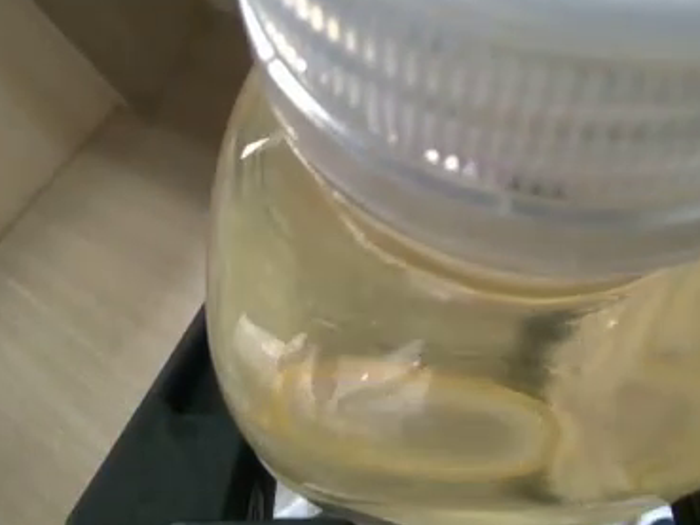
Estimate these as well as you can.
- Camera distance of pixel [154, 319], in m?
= 0.49
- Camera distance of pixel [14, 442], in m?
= 0.48
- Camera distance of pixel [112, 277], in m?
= 0.53
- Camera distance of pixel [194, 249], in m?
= 0.51
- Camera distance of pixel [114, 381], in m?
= 0.47
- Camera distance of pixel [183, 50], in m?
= 0.65
